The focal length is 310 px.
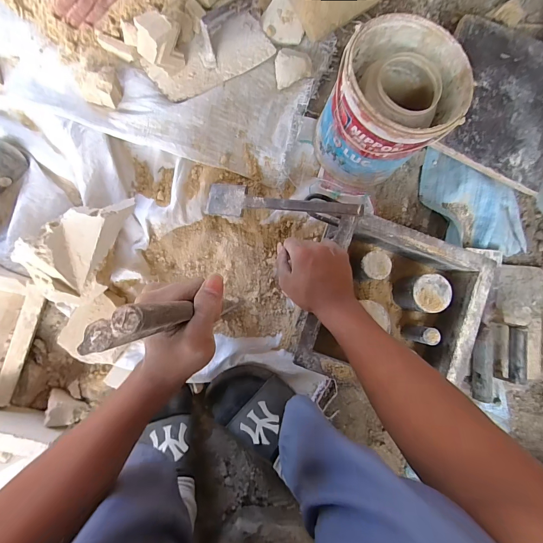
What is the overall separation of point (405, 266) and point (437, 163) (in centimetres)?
22.6

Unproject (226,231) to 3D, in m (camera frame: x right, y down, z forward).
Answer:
(-0.083, -0.074, 0.581)

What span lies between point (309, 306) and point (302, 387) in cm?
21.0

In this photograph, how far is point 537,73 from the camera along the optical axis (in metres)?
0.575

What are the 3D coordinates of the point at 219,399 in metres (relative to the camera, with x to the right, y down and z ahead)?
(-0.089, 0.217, 0.534)

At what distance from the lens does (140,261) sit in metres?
0.545

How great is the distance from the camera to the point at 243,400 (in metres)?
0.525

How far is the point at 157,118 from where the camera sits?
1.801ft

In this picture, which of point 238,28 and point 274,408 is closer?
point 274,408

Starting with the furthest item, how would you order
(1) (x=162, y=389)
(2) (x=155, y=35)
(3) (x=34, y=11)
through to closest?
(3) (x=34, y=11), (2) (x=155, y=35), (1) (x=162, y=389)

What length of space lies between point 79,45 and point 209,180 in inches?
13.51

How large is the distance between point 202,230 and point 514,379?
59.3 cm

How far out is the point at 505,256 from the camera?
58.5 centimetres

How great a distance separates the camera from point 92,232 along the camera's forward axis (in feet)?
1.491

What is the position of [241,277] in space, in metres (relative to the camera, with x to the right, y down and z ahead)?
(-0.055, 0.011, 0.572)

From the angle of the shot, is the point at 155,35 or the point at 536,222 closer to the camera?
the point at 155,35

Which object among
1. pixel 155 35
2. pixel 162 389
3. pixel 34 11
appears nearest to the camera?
pixel 162 389

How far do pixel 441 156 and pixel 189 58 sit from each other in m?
0.517

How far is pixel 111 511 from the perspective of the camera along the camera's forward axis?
0.247 metres

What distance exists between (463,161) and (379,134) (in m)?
0.232

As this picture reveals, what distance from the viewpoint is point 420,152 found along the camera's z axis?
23.36 inches

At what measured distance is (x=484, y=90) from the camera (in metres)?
0.562

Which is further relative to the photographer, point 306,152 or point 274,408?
point 306,152
